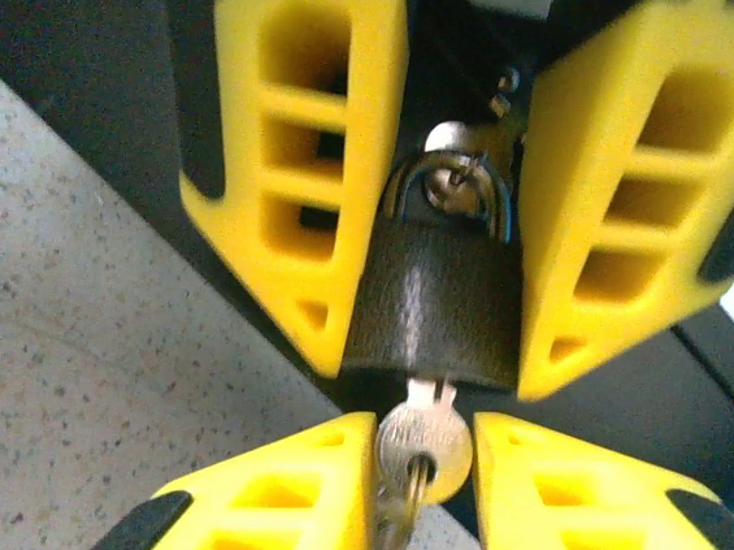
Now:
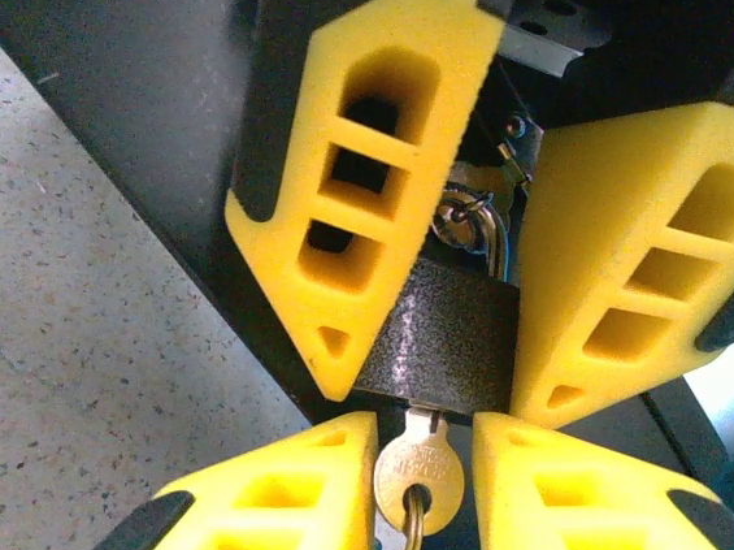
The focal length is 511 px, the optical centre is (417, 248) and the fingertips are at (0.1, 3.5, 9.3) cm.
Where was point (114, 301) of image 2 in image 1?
[177, 293]
